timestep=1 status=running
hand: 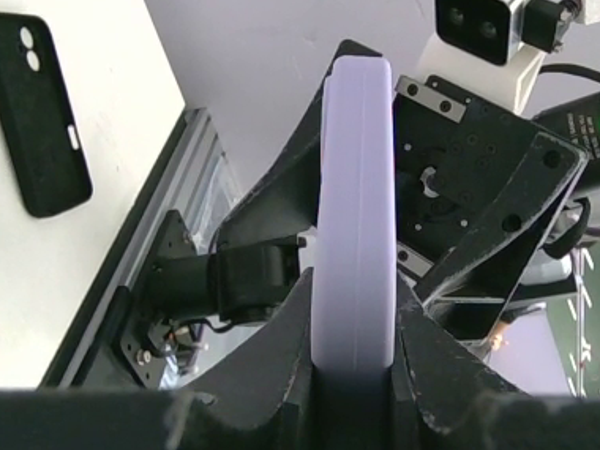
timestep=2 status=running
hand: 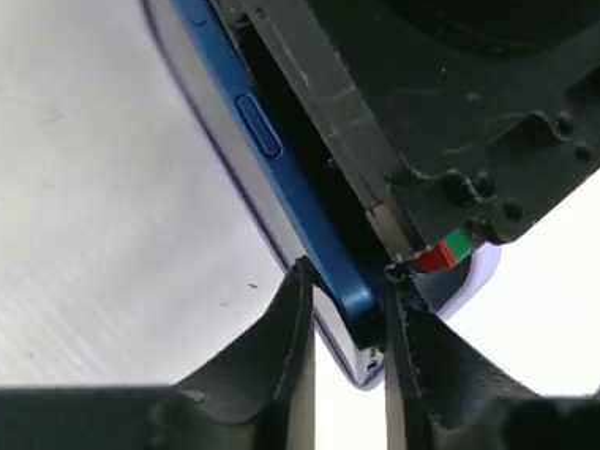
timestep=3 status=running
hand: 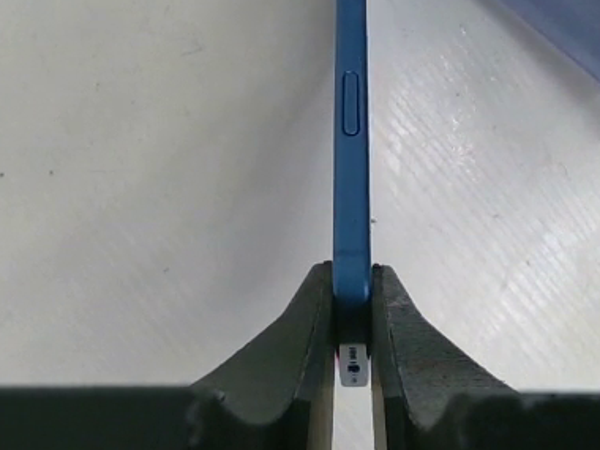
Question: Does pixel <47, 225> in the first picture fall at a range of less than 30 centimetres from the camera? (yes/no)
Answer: No.

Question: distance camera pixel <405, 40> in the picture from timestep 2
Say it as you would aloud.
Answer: Eight centimetres.

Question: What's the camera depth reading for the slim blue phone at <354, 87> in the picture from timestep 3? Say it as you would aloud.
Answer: Fourteen centimetres.

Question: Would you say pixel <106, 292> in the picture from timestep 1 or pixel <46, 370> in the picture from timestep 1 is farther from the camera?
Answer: Pixel <106, 292> in the picture from timestep 1.

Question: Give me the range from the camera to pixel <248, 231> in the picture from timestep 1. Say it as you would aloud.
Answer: Twenty-nine centimetres.

